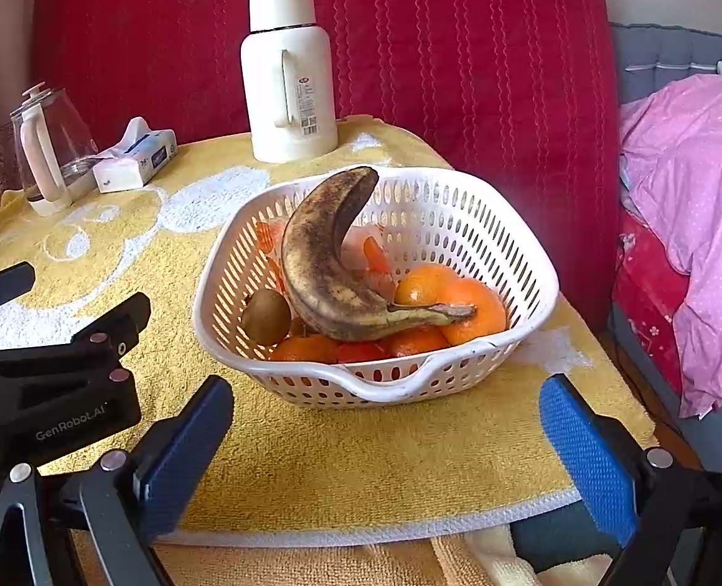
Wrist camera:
**Question:** I'm trying to figure out if the kiwi @ (266, 316) or the spot at (183, 286) is closer to the camera. Which?
**Answer:** The kiwi @ (266, 316).

**Question:** Distance from the kiwi @ (266, 316) to the spotted brown banana @ (328, 263) in mm?
**Answer:** 41 millimeters.

**Question:** Which one's nearer, the spotted brown banana @ (328, 263) or the spot at (276, 231)?
**Answer:** The spotted brown banana @ (328, 263).

**Question:** From the camera's point of view, is the spot at (506, 365) more than 500 millimeters away? Yes or no?
**Answer:** No.

**Question:** Find the distance between the spot at (543, 483) and the camera. Answer in mm.
**Answer:** 149 millimeters.

**Question:** Determine the additional camera distance of the spot at (154, 26) over the spot at (573, 432). Answer in mm.
**Answer:** 612 millimeters.

**Question:** From the spot at (506, 365), how far is the spot at (543, 483) in mm?
**Answer:** 77 millimeters.

